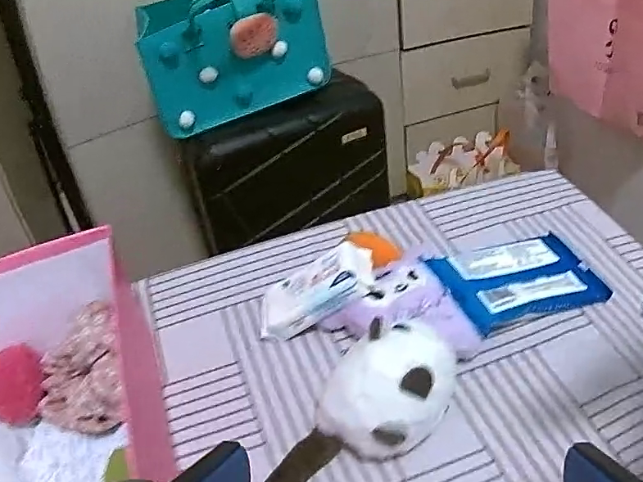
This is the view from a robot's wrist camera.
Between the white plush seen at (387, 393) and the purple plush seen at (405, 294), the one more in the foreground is the white plush.
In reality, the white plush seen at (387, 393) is 6.6 centimeters wide.
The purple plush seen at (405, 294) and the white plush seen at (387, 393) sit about 10.7 centimeters from each other.
